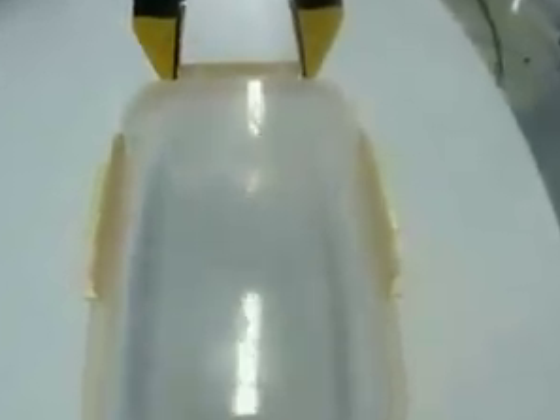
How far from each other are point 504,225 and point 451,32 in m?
0.250

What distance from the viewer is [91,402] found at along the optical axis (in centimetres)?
16.6

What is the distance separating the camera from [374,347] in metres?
0.197

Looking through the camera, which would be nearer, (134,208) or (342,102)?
(134,208)

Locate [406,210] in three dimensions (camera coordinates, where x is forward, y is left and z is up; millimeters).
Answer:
(247, -80, 2)

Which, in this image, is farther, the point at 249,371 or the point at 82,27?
the point at 82,27

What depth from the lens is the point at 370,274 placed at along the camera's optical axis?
0.220 metres

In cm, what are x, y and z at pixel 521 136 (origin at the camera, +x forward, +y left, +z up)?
(30.9, -21.6, 7.5)

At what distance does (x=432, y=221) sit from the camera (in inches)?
9.63

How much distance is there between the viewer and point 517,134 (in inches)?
12.15

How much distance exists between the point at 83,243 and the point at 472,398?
0.240m

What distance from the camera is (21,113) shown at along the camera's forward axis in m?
0.270

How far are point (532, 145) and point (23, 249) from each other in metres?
0.404

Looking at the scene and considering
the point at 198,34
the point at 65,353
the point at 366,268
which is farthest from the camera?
the point at 198,34

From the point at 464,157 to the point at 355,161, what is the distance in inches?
3.61

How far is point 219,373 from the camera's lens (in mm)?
182

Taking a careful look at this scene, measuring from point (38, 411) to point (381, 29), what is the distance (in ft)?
1.374

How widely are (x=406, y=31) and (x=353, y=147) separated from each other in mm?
195

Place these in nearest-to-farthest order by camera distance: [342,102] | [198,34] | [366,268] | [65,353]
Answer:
[65,353], [366,268], [342,102], [198,34]

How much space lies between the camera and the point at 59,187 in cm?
23.3

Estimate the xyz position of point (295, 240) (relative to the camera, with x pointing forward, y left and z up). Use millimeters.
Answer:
(227, -9, -17)

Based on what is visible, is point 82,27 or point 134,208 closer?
point 134,208

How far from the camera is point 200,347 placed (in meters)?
0.188
